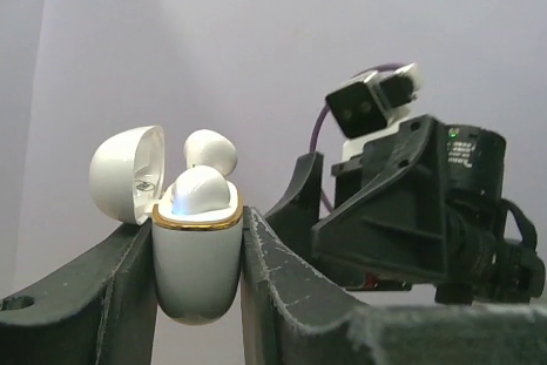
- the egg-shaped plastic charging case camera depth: 11cm.
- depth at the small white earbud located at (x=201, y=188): 11cm.
